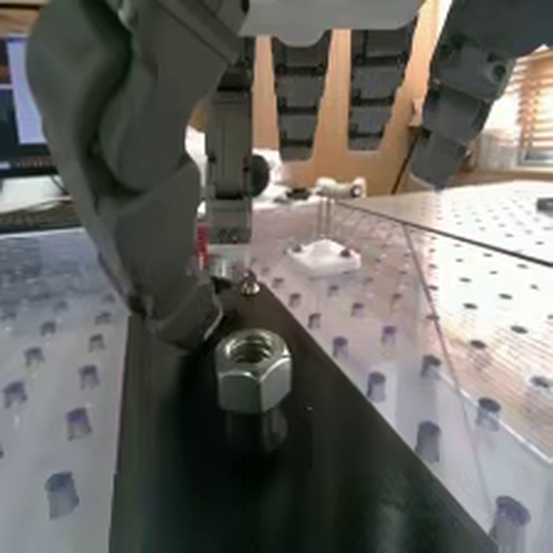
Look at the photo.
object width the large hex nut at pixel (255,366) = 17 millimeters
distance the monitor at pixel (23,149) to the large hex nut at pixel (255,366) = 1069 millimeters
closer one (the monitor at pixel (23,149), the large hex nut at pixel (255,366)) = The large hex nut
